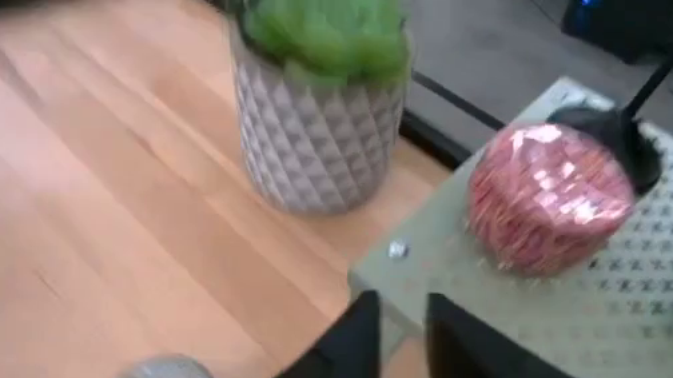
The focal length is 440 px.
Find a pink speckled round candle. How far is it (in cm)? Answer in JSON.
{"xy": [550, 189], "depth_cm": 16.9}
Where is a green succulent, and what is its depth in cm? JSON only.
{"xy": [334, 40], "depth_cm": 24.4}
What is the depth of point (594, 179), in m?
0.177
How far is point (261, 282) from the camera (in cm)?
32.5
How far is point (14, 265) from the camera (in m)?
0.304
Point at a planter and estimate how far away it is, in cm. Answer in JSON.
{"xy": [319, 131], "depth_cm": 29.1}
